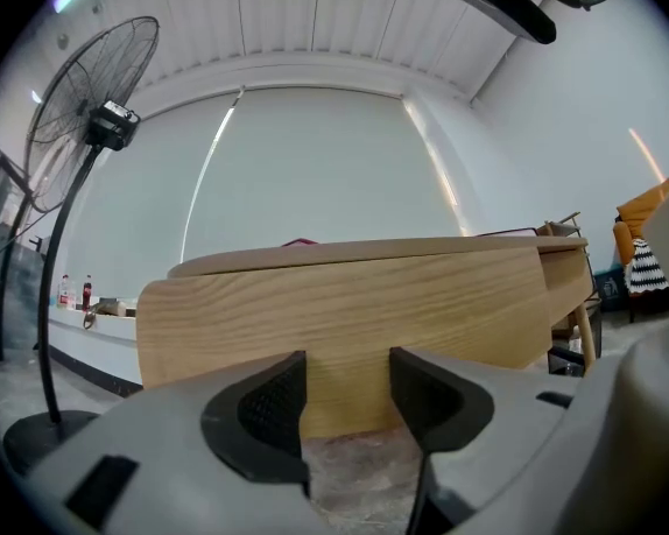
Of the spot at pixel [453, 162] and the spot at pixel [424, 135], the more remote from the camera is the spot at pixel [424, 135].
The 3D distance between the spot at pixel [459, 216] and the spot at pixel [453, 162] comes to 437 mm.
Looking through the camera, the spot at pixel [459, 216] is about 1078 mm away.
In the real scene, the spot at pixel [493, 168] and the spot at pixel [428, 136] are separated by 665 mm, point to point.
